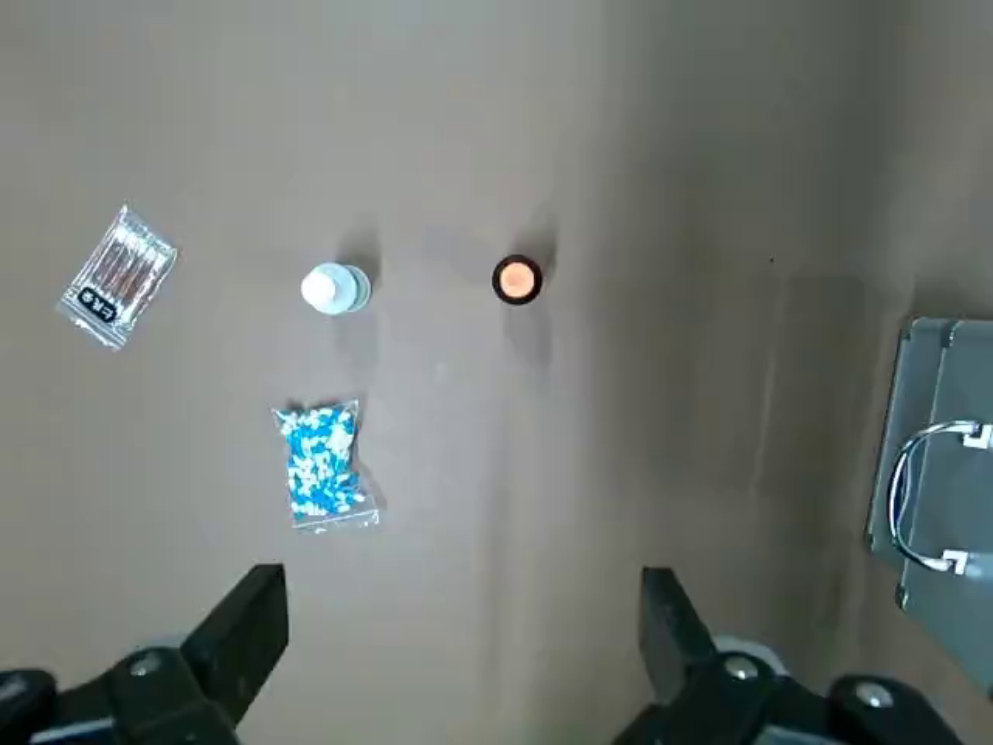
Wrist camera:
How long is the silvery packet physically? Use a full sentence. At its longest, the silvery packet measures roughly 5.1 in.
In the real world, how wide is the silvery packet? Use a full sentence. A grasp on the silvery packet requires a jaw opening of about 2.9 in.
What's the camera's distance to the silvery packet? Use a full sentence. From the viewpoint of this photo, the silvery packet is 23.9 in away.
